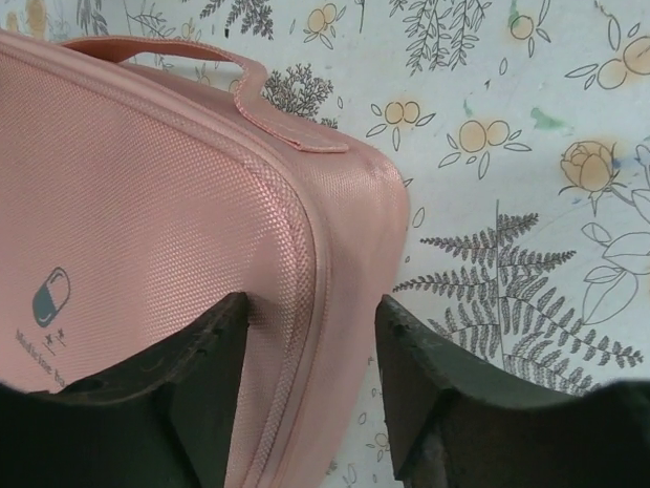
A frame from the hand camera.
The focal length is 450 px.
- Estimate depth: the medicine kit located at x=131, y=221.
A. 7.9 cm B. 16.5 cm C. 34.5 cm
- B
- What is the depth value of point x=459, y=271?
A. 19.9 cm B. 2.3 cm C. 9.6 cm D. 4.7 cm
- A
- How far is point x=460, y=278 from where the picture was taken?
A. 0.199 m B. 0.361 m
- A
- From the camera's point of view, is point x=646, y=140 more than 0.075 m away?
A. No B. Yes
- B
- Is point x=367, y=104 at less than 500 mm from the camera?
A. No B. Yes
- B
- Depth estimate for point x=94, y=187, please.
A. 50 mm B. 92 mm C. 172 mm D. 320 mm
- C
